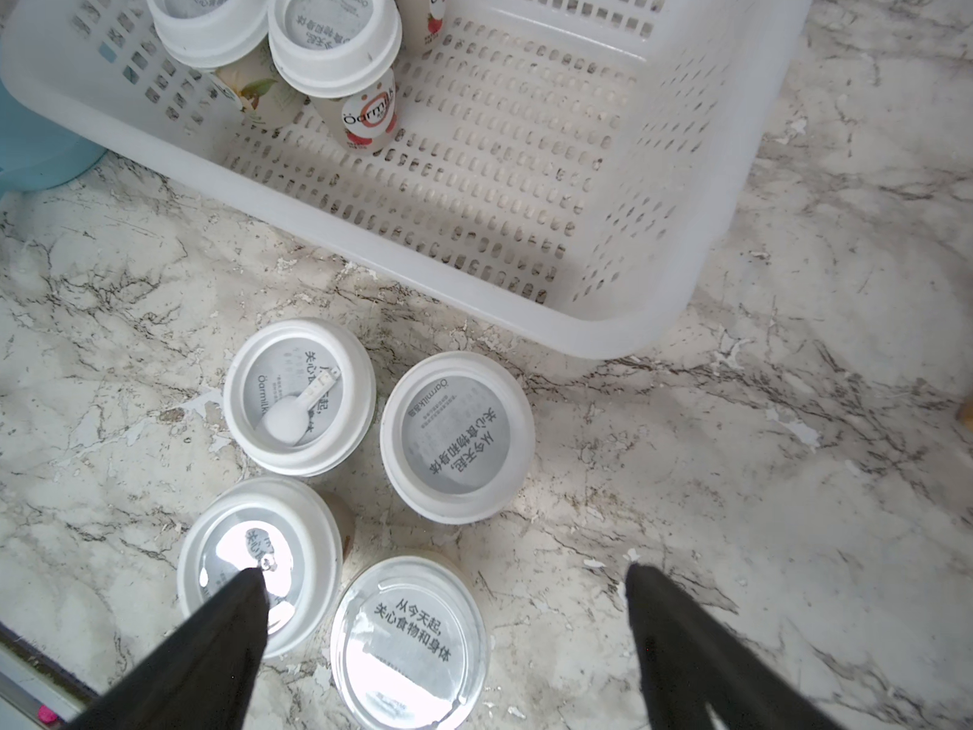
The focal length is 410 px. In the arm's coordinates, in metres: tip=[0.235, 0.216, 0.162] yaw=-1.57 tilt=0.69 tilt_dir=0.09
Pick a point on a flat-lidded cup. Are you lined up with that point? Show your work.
Flat-lidded cup: pixel (410, 638)
Where the gripper would land if it went straight down: (458, 515)
Gap right in the picture ~ -0.020 m
Gap up in the picture ~ -0.043 m
Picture right, in the arm's axes = (cos(yaw), sin(yaw)) = (cos(-1.57), sin(-1.57)) = (0.001, -1.000)
Picture up, in the arm's axes = (-sin(yaw), cos(yaw)) = (1.000, 0.001)
Move = gap right * picture right + gap up * picture up = -0.020 * (0.001, -1.000) + (-0.043) * (1.000, 0.001) = (-0.043, 0.020) m
Goal = tip + move = (0.235, 0.216) + (-0.043, 0.020) = (0.192, 0.236) m
Distance to move = sqrt((-0.043)**2 + 0.020**2) = 0.047 m
Lined up (within 0.02 m)? 0.047 >= 0.02, so no
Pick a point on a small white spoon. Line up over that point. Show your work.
Small white spoon: pixel (298, 405)
Where the gripper would land if it went straight down: (458, 515)
Gap right in the picture ~ -0.073 m
Gap up in the picture ~ 0.052 m
Picture right, in the arm's axes = (cos(yaw), sin(yaw)) = (cos(-1.57), sin(-1.57)) = (0.001, -1.000)
Picture up, in the arm's axes = (-sin(yaw), cos(yaw)) = (1.000, 0.001)
Move = gap right * picture right + gap up * picture up = -0.073 * (0.001, -1.000) + 0.052 * (1.000, 0.001) = (0.052, 0.073) m
Goal = tip + move = (0.235, 0.216) + (0.052, 0.073) = (0.287, 0.289) m
Distance to move = sqrt(0.052**2 + 0.073**2) = 0.090 m
Lined up before moving (within 0.02 m)? 0.090 >= 0.02, so no
